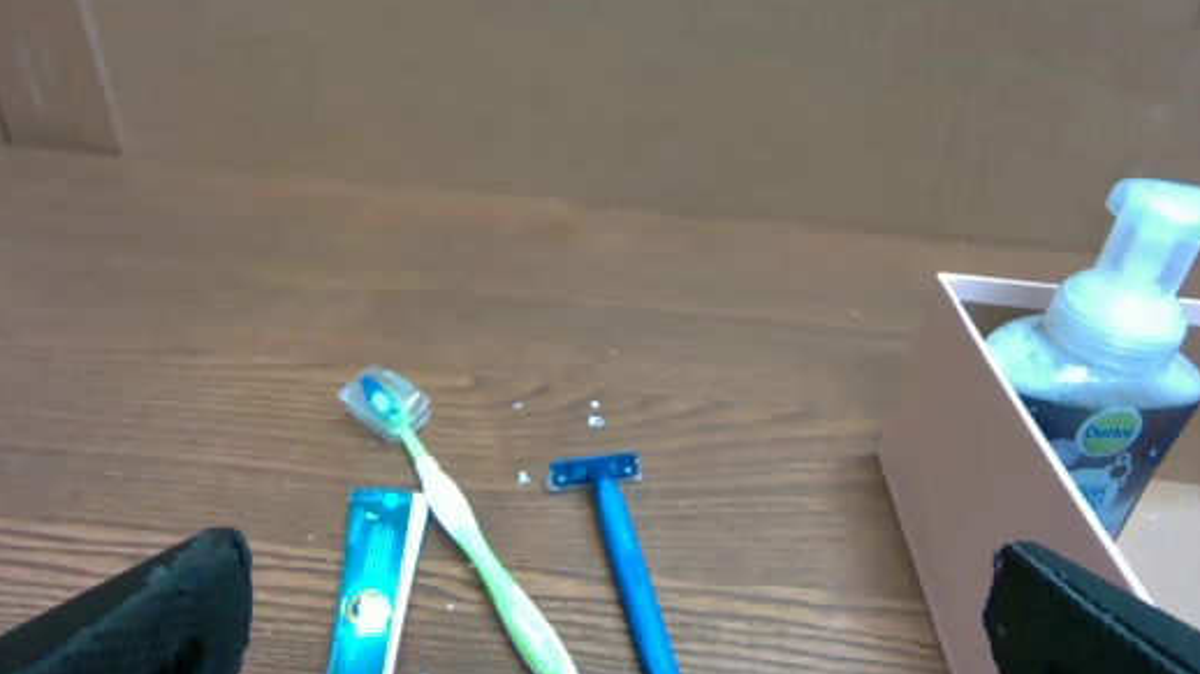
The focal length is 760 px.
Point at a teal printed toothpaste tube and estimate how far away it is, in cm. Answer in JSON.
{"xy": [388, 510], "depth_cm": 30.3}
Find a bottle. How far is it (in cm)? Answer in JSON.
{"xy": [1103, 378], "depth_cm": 26.8}
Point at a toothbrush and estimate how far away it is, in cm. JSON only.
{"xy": [374, 401], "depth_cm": 34.8}
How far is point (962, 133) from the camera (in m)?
0.577
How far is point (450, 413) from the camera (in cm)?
37.4
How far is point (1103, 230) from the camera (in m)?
0.615
